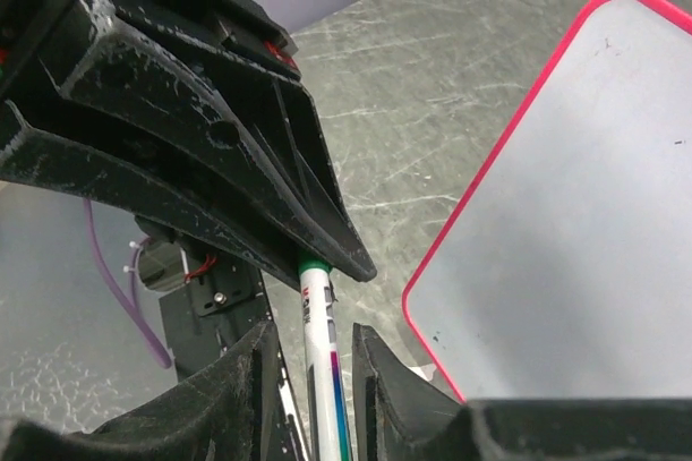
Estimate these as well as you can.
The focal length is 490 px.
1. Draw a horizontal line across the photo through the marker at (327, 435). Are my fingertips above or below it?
The fingertips appear above the marker at (327, 435) in the photo.
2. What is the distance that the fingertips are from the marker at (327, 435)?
30 millimeters away.
